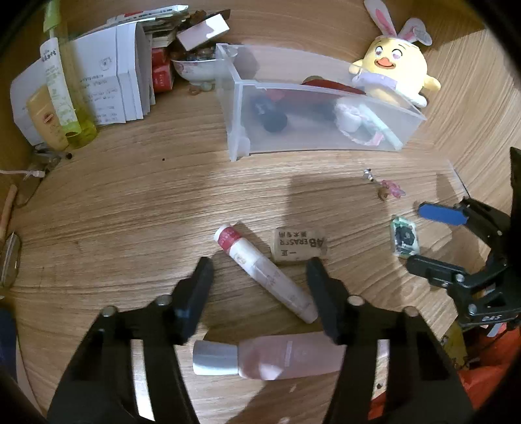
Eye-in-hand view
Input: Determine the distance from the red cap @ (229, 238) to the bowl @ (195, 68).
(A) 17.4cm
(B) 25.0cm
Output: (B)
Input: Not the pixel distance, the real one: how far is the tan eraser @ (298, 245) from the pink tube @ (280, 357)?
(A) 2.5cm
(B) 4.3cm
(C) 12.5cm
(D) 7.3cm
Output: (D)
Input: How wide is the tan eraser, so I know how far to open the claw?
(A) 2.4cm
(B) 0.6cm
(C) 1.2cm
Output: (A)
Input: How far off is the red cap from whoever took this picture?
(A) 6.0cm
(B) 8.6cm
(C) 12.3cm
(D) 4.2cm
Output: (C)
